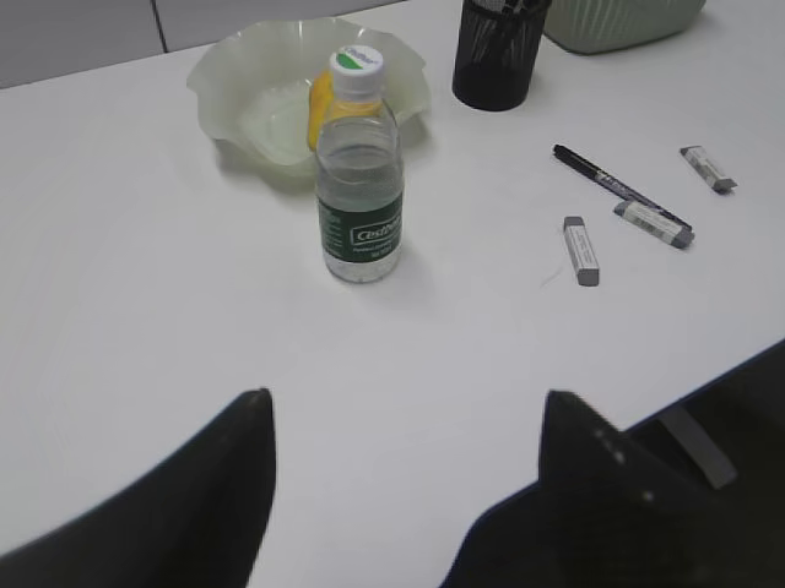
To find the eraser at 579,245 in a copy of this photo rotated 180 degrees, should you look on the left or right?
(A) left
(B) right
A
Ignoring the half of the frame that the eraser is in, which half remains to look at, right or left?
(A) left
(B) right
A
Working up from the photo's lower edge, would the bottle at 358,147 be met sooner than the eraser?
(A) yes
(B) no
B
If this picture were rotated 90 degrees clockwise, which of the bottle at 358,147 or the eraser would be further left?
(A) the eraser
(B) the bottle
A
